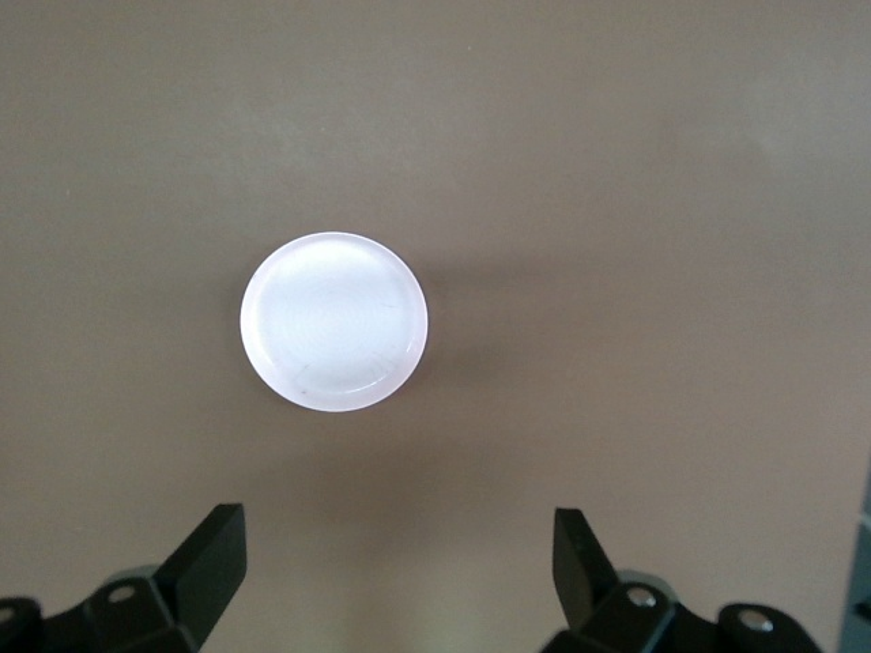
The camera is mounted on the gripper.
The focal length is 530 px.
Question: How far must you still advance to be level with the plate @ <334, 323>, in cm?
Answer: 38.6

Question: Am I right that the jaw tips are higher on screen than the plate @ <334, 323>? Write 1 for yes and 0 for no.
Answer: 0

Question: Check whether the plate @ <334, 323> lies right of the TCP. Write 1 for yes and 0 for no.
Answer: 0

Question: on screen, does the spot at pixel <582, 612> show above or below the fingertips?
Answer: below

